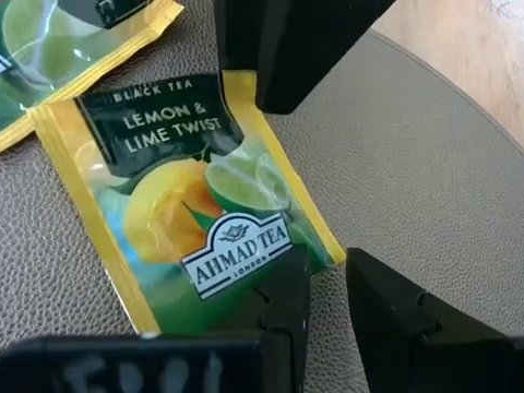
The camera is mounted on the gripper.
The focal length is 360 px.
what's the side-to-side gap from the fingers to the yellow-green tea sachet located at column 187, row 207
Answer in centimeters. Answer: 4.1 centimeters left
